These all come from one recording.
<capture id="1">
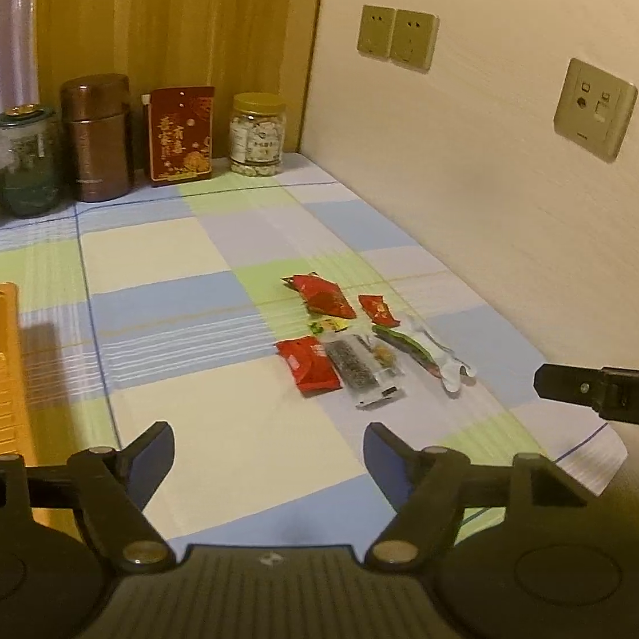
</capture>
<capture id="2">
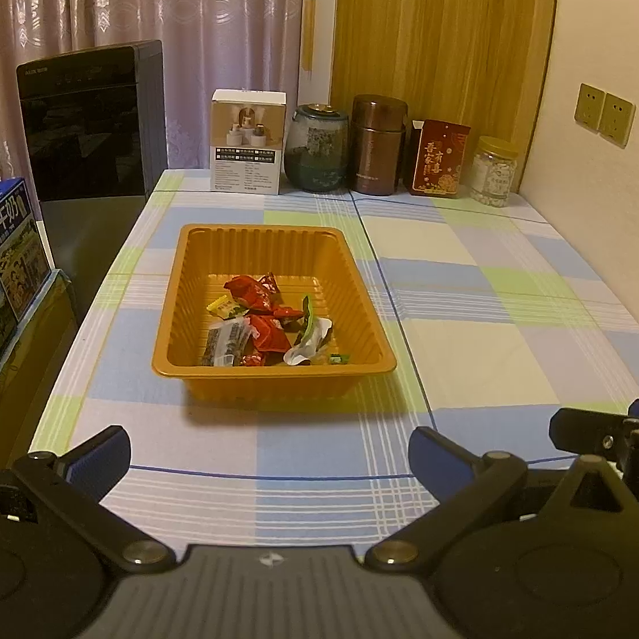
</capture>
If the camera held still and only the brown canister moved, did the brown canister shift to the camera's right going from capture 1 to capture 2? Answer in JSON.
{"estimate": "yes"}
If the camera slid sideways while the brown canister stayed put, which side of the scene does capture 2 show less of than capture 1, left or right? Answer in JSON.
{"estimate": "right"}
